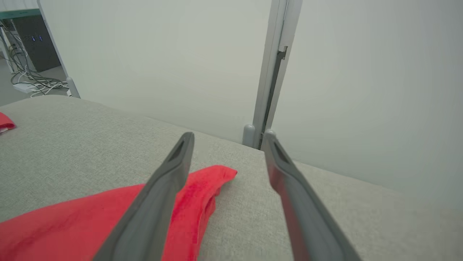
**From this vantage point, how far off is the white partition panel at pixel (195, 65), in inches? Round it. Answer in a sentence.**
The camera depth at the white partition panel at pixel (195, 65) is 22 inches.

